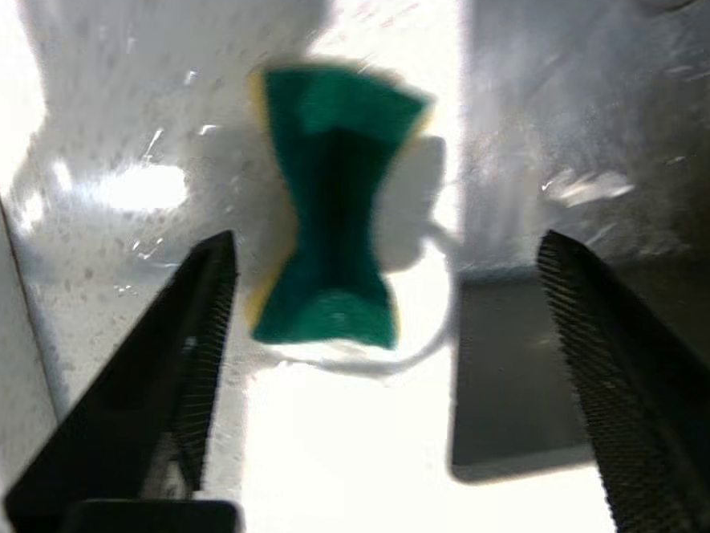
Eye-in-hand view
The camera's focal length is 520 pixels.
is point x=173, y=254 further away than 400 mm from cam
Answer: nope
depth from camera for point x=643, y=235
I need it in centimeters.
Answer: 44.5
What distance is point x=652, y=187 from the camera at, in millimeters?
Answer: 434
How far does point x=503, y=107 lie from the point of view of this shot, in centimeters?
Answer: 39.8
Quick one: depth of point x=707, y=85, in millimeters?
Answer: 416
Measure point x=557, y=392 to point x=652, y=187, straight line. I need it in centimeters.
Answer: 23.6
